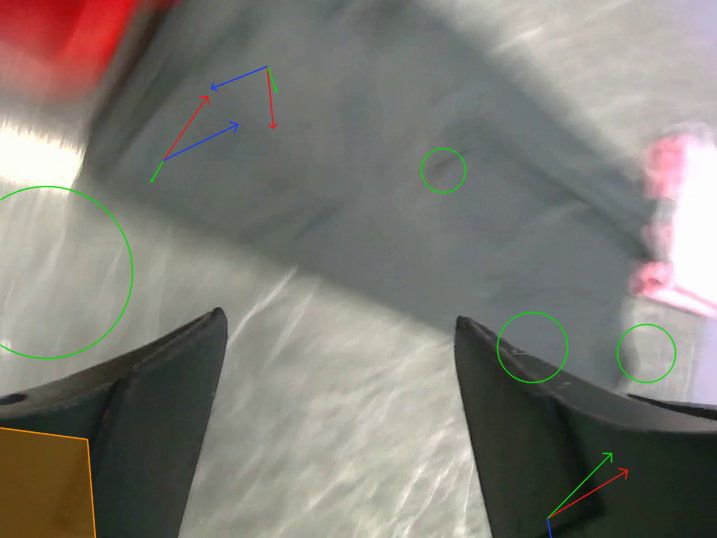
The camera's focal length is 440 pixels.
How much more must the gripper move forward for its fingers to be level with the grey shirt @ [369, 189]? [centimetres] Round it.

16cm.

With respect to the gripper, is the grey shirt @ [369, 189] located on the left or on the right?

Right.

